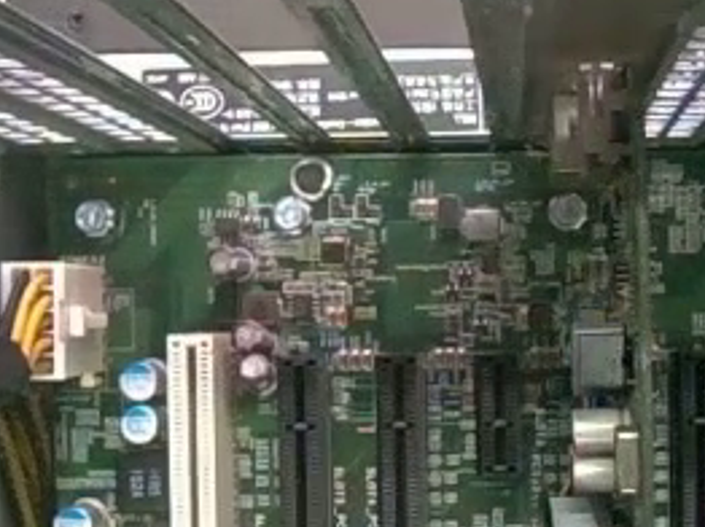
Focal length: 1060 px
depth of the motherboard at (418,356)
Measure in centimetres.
About 22.6 cm.
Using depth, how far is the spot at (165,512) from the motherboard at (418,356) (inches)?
Roughly 2.5 in.
